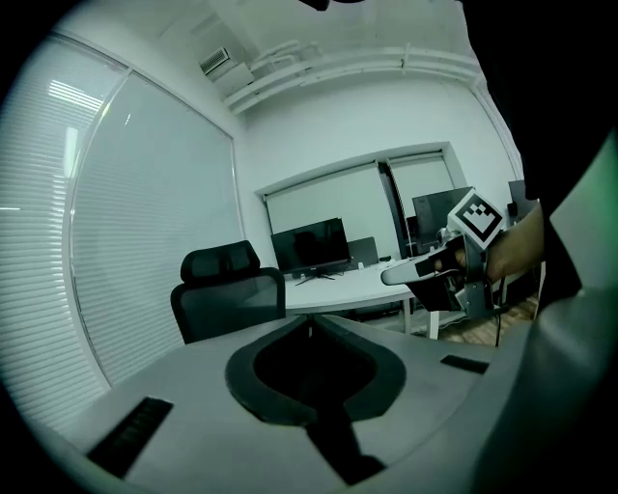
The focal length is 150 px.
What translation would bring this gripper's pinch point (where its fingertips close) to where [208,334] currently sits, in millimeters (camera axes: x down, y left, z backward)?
(342, 441, -393)

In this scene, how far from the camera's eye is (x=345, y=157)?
1.332m

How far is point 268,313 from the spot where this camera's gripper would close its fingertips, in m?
0.587

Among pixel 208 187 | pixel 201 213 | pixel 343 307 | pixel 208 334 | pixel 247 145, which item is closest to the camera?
pixel 208 334

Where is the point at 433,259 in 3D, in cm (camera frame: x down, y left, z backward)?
(2.0, -16.3, -15.7)

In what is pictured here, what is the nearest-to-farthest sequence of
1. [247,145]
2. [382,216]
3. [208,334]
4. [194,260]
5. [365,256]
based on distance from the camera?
1. [208,334]
2. [194,260]
3. [365,256]
4. [382,216]
5. [247,145]

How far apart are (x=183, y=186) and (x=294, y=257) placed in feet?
3.252

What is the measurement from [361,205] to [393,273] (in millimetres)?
1408

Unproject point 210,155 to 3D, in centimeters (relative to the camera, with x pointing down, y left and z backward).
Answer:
(-75.9, 84.4, -101.3)

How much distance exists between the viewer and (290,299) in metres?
0.900

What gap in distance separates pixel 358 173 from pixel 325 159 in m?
0.386

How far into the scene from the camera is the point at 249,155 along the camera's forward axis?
1.632 m

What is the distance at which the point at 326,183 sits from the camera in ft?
5.067

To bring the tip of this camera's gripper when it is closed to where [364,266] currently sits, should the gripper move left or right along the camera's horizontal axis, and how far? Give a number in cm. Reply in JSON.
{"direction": "right", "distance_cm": 49.9}

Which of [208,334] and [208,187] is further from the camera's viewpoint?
[208,187]

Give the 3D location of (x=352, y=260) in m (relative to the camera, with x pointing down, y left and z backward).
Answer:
(0.147, -0.402, -1.273)

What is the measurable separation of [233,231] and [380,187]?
1.509 metres

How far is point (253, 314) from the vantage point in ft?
1.935

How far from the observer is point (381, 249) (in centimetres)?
141.1

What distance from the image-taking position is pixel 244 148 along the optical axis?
5.138ft

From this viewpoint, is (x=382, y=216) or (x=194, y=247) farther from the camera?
(x=382, y=216)

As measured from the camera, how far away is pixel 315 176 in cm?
155.5

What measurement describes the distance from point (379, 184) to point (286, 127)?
4.253ft

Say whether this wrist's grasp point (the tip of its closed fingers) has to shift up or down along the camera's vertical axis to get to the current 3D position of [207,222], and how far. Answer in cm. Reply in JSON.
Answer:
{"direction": "up", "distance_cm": 20.4}

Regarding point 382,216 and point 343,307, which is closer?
point 343,307

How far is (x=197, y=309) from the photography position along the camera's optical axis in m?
0.536

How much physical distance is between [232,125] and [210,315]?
6.434 ft
